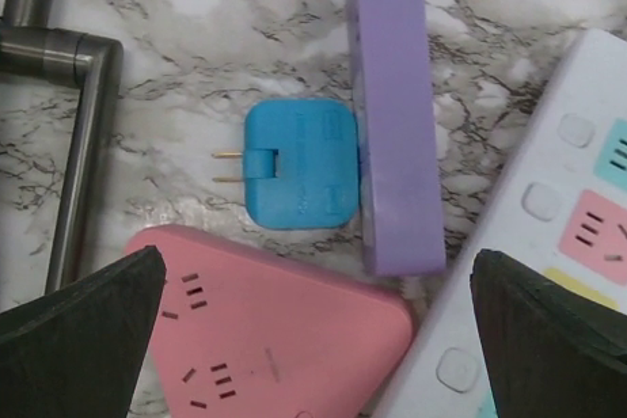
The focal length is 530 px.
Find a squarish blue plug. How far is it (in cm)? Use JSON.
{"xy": [300, 167], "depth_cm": 26.4}
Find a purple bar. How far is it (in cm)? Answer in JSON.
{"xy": [391, 98], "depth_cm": 23.8}
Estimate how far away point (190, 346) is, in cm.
23.7
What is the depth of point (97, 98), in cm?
24.8
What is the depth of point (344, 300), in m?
0.23
